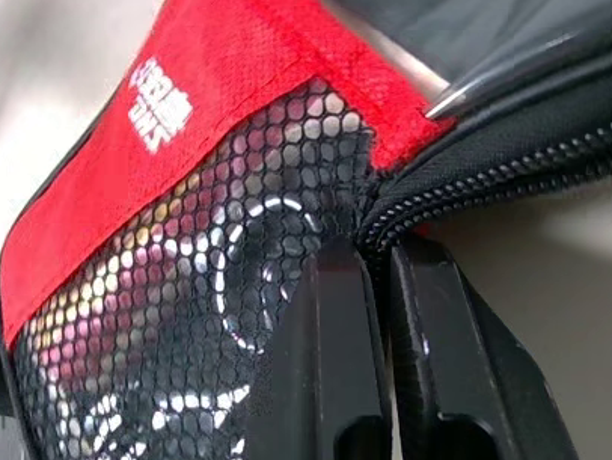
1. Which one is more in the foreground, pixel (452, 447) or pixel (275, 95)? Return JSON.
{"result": "pixel (452, 447)"}
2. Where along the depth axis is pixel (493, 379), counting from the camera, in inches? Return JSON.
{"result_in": 2.5}
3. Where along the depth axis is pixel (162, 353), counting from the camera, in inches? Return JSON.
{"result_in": 4.9}
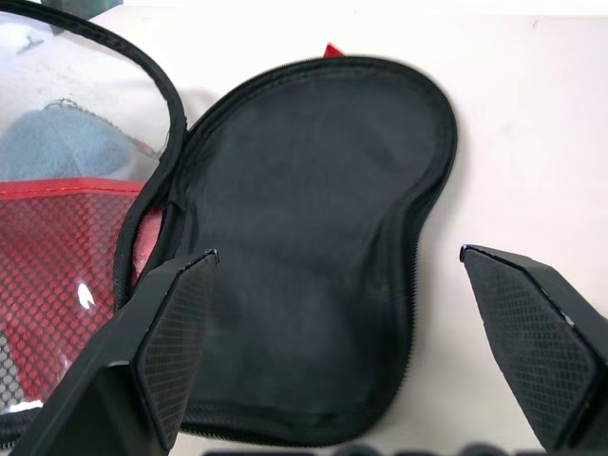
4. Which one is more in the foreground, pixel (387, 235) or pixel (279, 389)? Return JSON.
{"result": "pixel (279, 389)"}
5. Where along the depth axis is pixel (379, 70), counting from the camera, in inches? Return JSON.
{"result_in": 10.4}
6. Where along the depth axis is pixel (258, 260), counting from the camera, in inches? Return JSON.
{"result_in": 7.5}
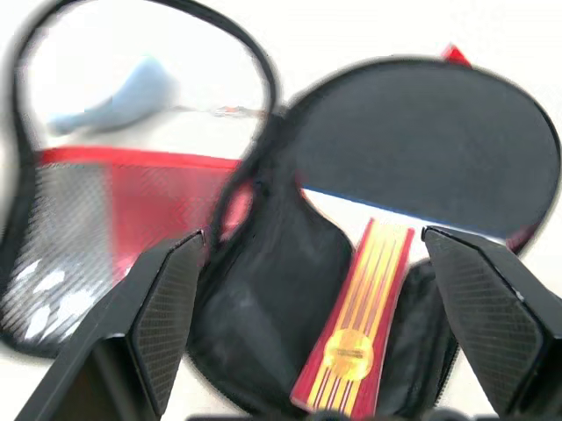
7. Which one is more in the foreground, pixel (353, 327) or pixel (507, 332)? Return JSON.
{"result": "pixel (507, 332)"}
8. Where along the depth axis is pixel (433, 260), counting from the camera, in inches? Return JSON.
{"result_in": 4.0}
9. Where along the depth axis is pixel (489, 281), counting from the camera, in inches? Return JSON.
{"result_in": 2.9}
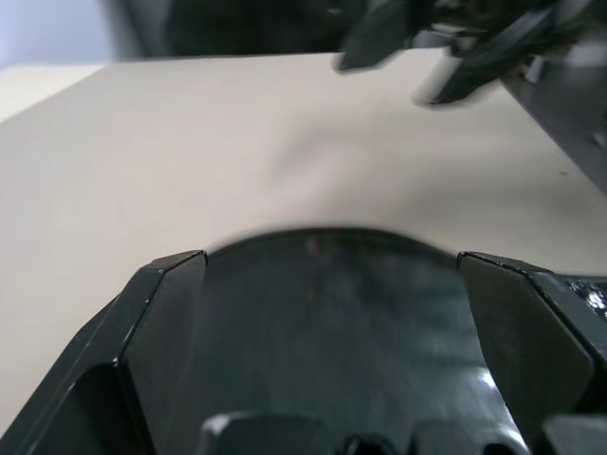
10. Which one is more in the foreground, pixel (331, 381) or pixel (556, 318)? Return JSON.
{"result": "pixel (556, 318)"}
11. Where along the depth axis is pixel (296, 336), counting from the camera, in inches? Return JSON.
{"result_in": 7.6}
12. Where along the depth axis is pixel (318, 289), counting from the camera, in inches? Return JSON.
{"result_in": 8.6}
